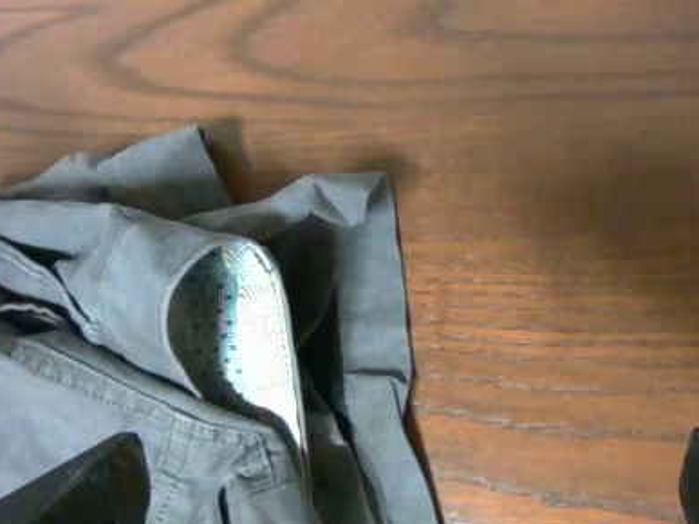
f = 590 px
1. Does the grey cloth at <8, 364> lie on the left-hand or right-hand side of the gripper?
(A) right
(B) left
(B) left
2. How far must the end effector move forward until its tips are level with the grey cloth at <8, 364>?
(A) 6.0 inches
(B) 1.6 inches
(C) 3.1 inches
(A) 6.0 inches
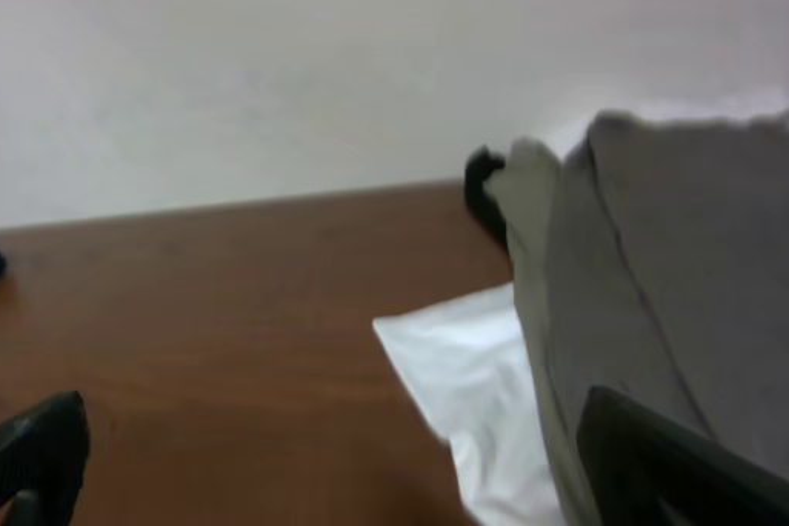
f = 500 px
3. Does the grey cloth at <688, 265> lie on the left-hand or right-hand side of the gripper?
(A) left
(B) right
(B) right
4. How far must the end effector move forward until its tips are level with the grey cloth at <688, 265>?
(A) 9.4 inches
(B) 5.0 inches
(A) 9.4 inches
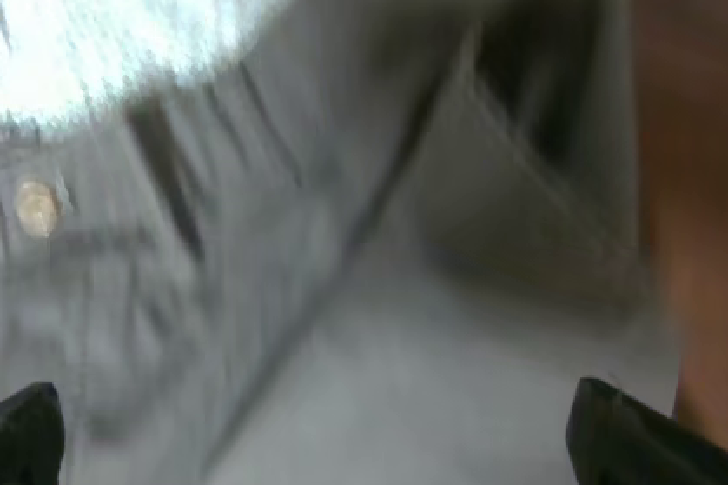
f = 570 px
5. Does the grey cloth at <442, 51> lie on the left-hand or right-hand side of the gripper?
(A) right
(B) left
(A) right
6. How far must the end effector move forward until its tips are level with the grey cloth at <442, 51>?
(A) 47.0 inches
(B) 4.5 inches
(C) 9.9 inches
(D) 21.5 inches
(B) 4.5 inches
